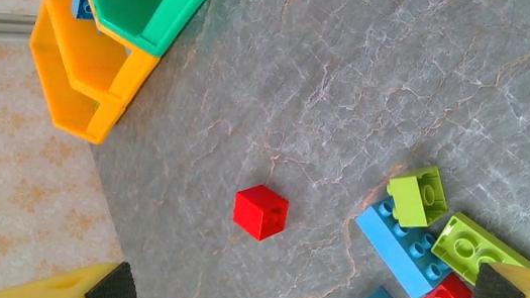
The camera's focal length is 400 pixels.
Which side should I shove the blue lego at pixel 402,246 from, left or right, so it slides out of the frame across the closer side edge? left
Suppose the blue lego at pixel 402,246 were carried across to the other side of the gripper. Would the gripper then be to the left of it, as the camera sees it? no
